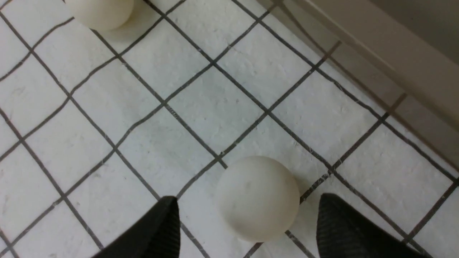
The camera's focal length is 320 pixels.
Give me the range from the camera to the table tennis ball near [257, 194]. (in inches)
5.5 in.

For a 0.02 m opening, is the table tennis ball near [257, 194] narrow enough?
Nope.

